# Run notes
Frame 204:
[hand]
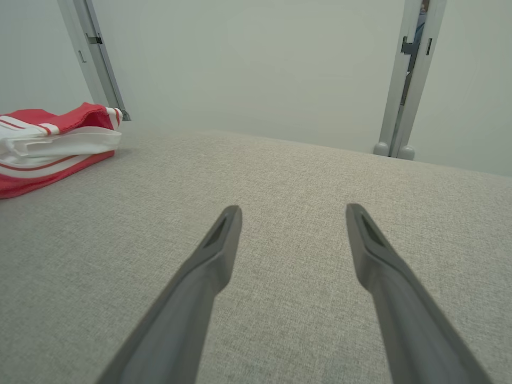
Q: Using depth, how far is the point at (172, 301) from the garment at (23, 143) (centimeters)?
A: ~35.9 centimeters
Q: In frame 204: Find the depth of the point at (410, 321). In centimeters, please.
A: ~6.1 centimeters
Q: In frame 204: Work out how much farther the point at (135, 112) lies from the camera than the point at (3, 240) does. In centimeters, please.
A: ~80.2 centimeters
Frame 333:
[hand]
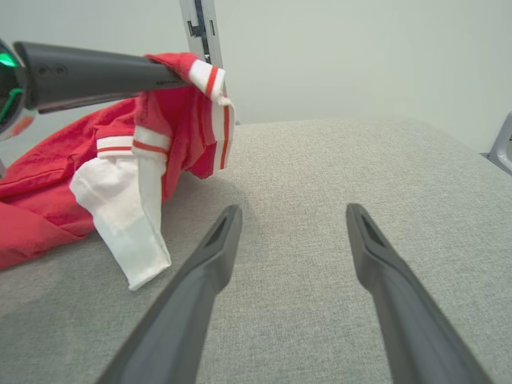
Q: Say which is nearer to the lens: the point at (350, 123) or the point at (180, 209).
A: The point at (180, 209)
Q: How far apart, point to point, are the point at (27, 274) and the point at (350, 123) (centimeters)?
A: ~45.7 centimeters
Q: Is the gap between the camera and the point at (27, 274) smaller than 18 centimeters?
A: No
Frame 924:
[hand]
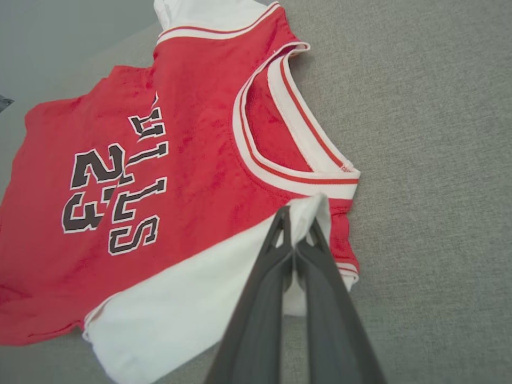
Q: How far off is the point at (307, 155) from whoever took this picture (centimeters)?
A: ~18.9 centimeters
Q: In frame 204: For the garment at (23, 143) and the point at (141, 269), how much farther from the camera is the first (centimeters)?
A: ~9.2 centimeters
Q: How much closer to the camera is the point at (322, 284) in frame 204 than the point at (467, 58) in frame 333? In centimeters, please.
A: 51.5 centimeters
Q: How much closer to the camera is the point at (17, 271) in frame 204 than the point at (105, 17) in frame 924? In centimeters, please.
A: 49.7 centimeters
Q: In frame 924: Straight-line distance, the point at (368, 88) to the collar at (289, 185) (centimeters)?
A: ~9.9 centimeters
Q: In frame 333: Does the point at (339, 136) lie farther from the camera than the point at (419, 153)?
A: Yes
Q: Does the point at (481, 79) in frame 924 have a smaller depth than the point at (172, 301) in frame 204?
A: No
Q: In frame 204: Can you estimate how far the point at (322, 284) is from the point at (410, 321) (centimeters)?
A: ~13.8 centimeters
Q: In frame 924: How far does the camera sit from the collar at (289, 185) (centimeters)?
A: ~18.5 centimeters
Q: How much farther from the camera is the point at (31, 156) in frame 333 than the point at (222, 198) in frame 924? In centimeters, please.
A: 7.0 centimeters
